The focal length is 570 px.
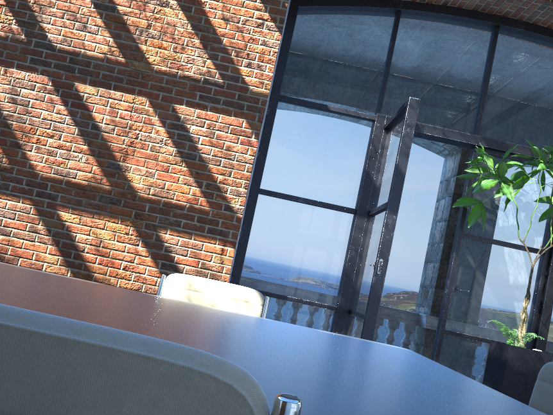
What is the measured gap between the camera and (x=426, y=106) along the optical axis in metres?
4.99

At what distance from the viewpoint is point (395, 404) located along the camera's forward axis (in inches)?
41.2

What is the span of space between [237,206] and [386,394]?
325 cm

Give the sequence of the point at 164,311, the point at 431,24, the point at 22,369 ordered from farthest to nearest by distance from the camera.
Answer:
1. the point at 431,24
2. the point at 164,311
3. the point at 22,369

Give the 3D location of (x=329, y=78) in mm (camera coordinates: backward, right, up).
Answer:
(-4975, 458, 1105)

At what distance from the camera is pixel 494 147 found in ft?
16.0

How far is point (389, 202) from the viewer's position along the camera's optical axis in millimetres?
4020

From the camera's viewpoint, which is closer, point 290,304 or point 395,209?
point 395,209

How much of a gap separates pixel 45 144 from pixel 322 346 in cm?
326

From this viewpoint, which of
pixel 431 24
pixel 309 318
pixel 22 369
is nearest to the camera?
pixel 22 369

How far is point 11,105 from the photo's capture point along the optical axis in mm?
4336

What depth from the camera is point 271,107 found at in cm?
483

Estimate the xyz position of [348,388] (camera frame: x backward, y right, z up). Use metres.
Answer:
(-1.11, 0.14, -0.36)

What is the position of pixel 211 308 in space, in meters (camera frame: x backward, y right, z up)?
(-2.44, -0.28, -0.44)

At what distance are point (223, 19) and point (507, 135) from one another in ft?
8.51

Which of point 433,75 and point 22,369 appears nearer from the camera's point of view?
point 22,369

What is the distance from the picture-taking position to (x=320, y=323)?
15.5ft

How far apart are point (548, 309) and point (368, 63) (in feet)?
8.44

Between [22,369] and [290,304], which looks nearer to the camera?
[22,369]

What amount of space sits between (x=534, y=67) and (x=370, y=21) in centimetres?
148

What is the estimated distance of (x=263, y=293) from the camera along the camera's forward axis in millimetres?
4695

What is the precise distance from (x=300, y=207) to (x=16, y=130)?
7.59ft

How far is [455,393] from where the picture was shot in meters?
1.38
